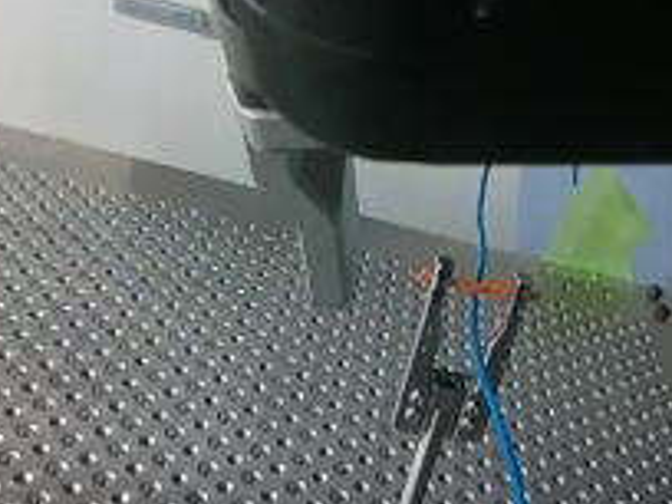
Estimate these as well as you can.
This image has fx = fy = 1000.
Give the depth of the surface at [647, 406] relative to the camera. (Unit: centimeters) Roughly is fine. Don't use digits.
fifty-nine centimetres
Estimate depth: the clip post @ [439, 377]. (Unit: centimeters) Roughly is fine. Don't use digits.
thirty-four centimetres
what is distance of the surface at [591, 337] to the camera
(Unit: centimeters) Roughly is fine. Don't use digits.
sixty-five centimetres
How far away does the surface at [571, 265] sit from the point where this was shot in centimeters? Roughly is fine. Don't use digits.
seventy-four centimetres
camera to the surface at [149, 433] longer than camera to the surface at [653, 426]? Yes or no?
no
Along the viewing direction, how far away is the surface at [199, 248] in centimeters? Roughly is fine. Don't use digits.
sixty-four centimetres
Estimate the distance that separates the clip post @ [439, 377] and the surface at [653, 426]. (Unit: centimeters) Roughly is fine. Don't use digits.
twenty-eight centimetres
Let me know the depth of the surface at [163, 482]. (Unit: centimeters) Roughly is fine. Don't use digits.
forty-five centimetres
